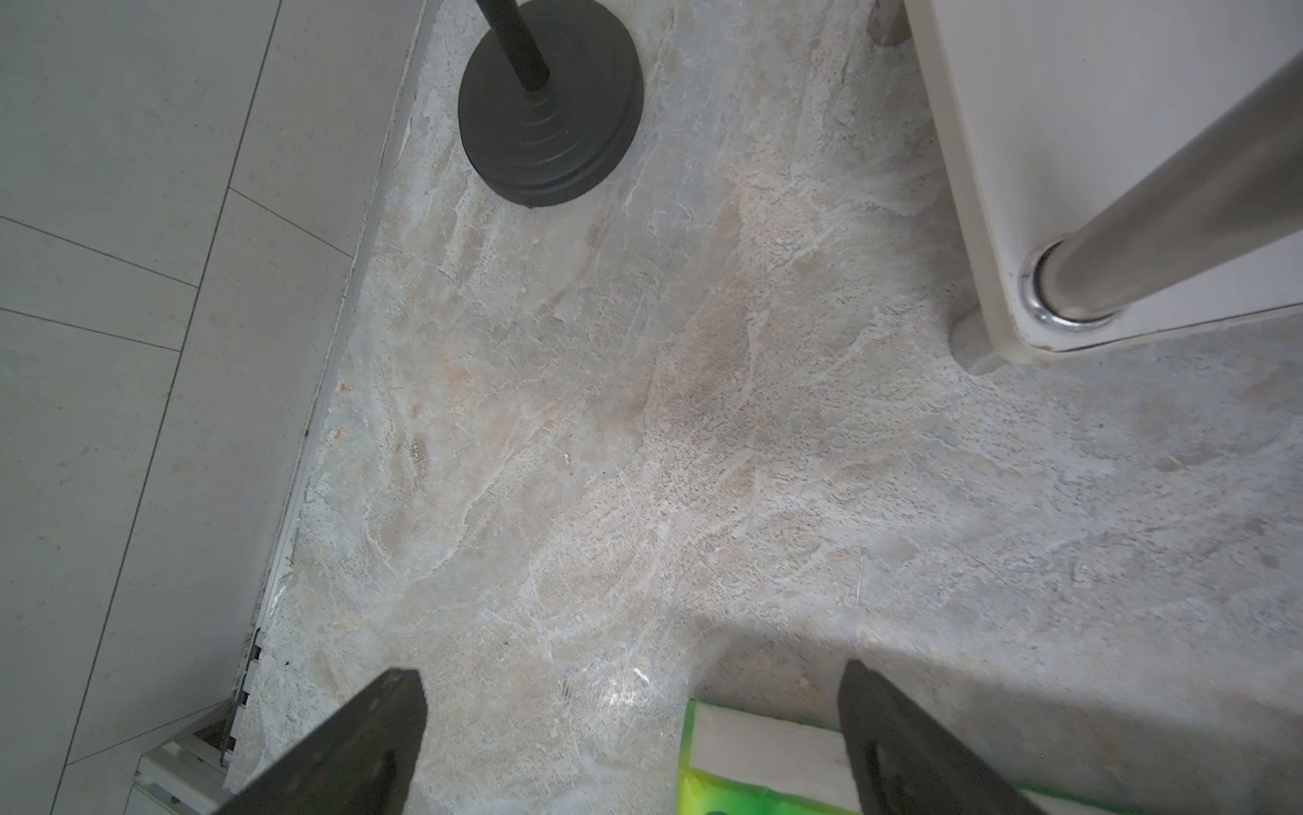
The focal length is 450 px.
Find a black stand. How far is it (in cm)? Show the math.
Pixel: (550, 103)
Endpoints: (458, 103), (642, 103)
Size in the image = 642 − 458 = 184 px
Actual size ≈ 11.0 cm
Depth = focal length × actual size / size in the image = 450 × 11.0 / 184 = 26.9 cm
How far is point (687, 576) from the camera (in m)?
0.229
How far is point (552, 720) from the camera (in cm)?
23.8
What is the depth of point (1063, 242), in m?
0.142
